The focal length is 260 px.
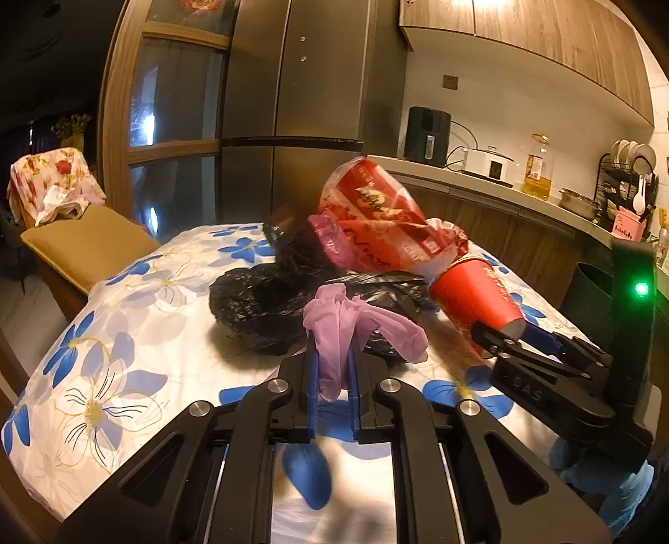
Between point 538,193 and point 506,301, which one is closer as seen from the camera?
point 506,301

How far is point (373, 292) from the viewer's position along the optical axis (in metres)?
0.206

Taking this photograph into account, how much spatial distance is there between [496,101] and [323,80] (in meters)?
1.027

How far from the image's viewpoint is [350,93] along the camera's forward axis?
754 mm

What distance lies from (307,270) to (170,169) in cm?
116.1

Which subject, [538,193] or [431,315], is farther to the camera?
[538,193]

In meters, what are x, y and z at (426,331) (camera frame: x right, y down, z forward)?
(0.099, 0.061, 0.258)

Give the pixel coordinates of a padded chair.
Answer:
[84, 243]

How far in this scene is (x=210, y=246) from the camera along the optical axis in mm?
389

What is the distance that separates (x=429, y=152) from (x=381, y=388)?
1.249m

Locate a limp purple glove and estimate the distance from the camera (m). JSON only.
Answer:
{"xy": [360, 322], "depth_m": 0.118}

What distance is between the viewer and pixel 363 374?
3.31 inches

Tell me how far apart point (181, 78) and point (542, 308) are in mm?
1500

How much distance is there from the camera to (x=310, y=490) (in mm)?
104

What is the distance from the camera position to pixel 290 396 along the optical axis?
2.93 inches

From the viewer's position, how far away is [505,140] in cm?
107.0

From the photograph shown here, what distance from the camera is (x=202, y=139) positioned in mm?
1056

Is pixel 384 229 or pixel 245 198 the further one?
pixel 245 198

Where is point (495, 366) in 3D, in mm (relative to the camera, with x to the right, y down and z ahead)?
(94, 54, 121)
